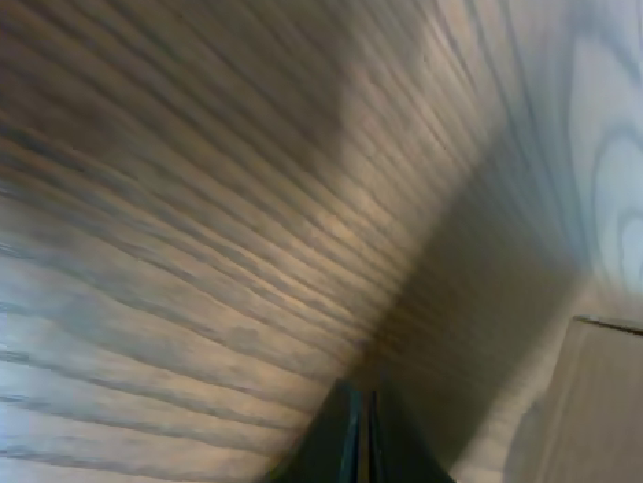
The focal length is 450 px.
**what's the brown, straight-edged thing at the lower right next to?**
a surface with wood grain

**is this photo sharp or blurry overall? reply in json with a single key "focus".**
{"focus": "blurry"}

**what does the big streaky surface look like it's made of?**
wood, or a wood-look finish

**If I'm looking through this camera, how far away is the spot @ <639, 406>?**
11.0 centimeters.

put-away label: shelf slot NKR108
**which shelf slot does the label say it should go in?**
NKR108

